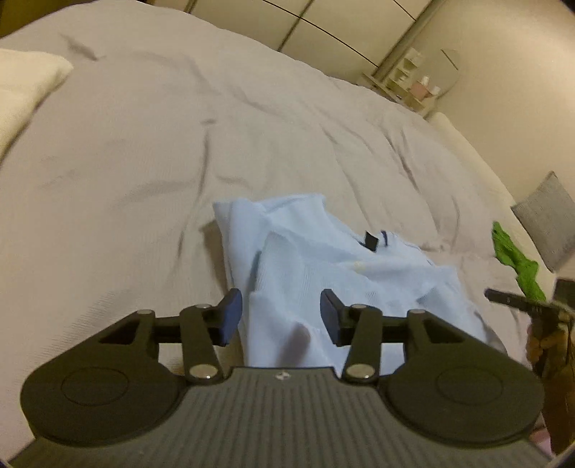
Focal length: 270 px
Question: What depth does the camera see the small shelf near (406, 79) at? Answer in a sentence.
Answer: It's about 150.9 centimeters away.

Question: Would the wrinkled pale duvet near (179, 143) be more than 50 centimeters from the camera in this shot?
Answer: No.

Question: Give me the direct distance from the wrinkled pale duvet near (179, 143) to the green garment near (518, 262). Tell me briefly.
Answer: About 121.3 centimeters.

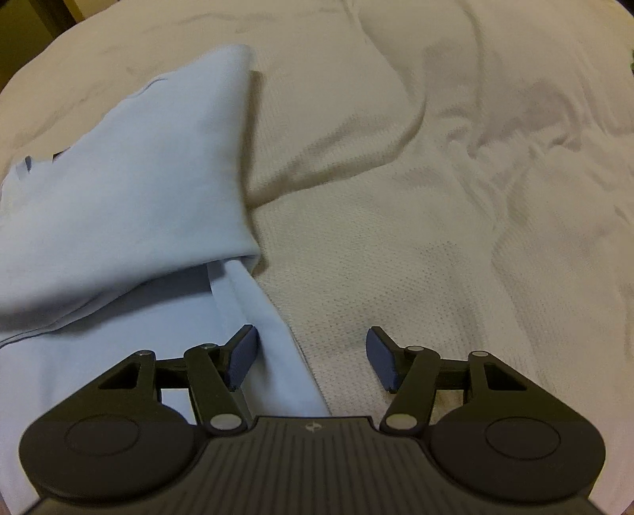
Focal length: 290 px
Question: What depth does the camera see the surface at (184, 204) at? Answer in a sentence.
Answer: It's about 15.0 centimeters away.

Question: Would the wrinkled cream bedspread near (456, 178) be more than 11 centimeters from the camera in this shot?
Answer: Yes.

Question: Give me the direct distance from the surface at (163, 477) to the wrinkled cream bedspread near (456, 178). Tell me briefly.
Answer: About 19.7 centimeters.

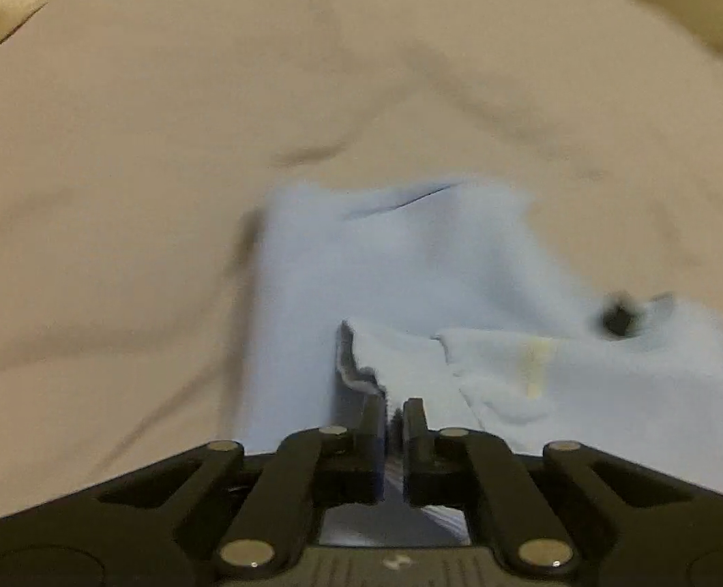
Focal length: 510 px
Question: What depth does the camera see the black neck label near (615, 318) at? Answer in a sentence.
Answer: It's about 30.3 centimeters away.

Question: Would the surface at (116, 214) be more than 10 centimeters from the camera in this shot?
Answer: Yes.

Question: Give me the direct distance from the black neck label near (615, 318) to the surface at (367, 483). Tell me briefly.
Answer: About 26.4 centimeters.

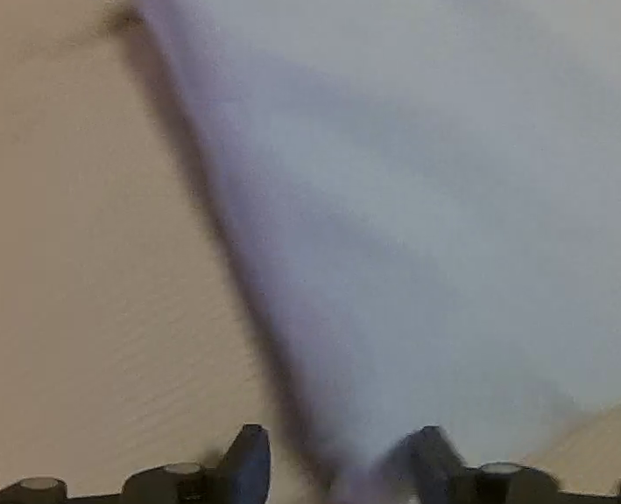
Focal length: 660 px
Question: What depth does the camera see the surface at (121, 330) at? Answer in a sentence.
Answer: It's about 21.8 centimeters away.

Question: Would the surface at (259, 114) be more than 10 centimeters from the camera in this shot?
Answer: Yes.

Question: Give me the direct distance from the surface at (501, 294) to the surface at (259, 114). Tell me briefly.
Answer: About 9.8 centimeters.

